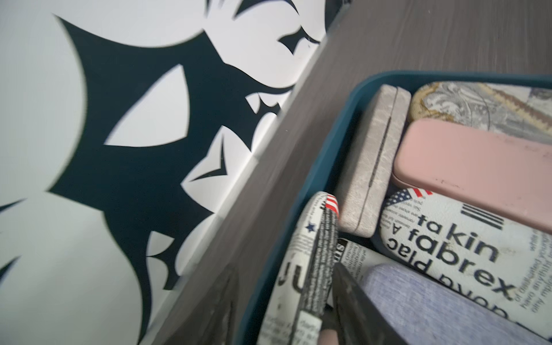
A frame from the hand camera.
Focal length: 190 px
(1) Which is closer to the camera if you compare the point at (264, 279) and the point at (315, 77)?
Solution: The point at (264, 279).
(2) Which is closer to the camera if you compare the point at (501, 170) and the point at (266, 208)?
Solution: The point at (501, 170).
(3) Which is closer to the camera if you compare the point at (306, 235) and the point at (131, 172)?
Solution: The point at (306, 235).
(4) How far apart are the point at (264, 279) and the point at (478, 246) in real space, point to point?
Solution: Approximately 16.0 cm.
